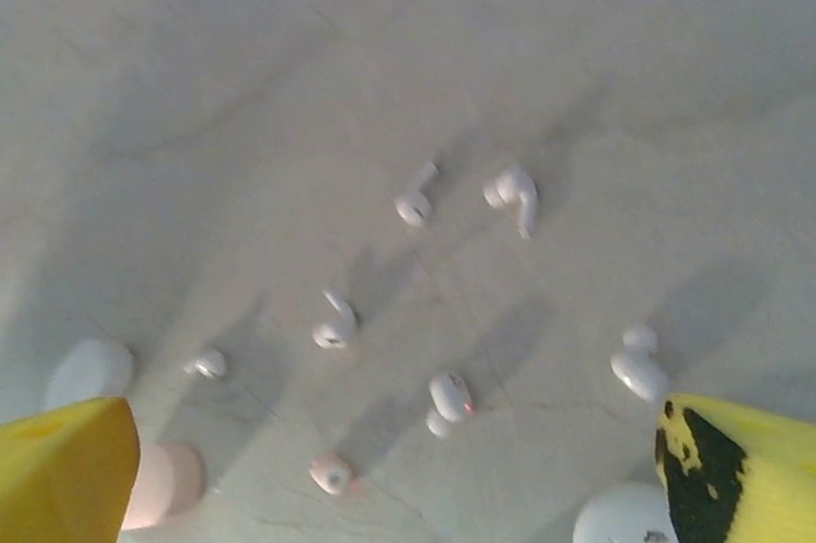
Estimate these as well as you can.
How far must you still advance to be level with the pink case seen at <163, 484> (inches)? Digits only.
5.4
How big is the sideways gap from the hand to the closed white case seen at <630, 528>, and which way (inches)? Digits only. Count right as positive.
3.3
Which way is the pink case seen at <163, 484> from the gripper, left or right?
left
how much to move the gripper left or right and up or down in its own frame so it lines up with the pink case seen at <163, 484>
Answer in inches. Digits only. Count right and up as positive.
-4.6, -7.4
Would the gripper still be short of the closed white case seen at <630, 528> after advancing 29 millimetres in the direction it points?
yes
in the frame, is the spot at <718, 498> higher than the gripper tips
no
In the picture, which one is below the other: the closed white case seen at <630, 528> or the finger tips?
the closed white case seen at <630, 528>
